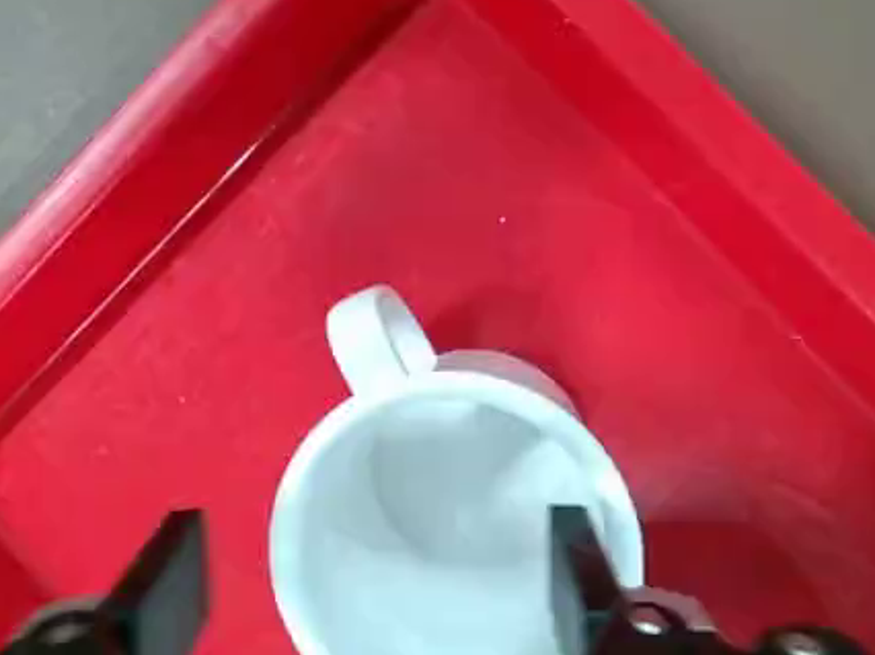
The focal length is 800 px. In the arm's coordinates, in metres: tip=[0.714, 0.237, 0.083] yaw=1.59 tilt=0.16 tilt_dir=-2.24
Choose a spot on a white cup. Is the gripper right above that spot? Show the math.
White cup: at (454, 545)
Spot straight below the gripper: (417, 459)
Gap right in the image ~ 0.010 m
Gap up in the image ~ -0.020 m
Image right, in the arm's axes = (cos(yaw), sin(yaw)) = (cos(1.59), sin(1.59)) = (-0.019, 1.000)
Image up, in the arm's axes = (-sin(yaw), cos(yaw)) = (-1.000, -0.019)
Move = gap right * image right + gap up * image up = 0.010 * (-0.019, 1.000) + (-0.020) * (-1.000, -0.019) = (0.020, 0.010) m
Target = tip + move = (0.714, 0.237) + (0.020, 0.010) = (0.734, 0.247) m
Length of the move = sqrt(0.020**2 + 0.010**2) = 0.022 m
Lined up (within 0.02 m)? 0.022 >= 0.02, so no
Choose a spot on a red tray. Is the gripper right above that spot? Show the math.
Red tray: at (138, 290)
Spot straight below the gripper: (417, 459)
Gap right in the image ~ -0.088 m
Gap up in the image ~ 0.043 m
Image right, in the arm's axes = (cos(yaw), sin(yaw)) = (cos(1.59), sin(1.59)) = (-0.019, 1.000)
Image up, in the arm's axes = (-sin(yaw), cos(yaw)) = (-1.000, -0.019)
Move = gap right * image right + gap up * image up = -0.088 * (-0.019, 1.000) + 0.043 * (-1.000, -0.019) = (-0.041, -0.089) m
Target = tip + move = (0.714, 0.237) + (-0.041, -0.089) = (0.673, 0.148) m
Length of the move = sqrt((-0.041)**2 + (-0.089)**2) = 0.098 m
Lined up (within 0.02 m)? 0.098 >= 0.02, so no
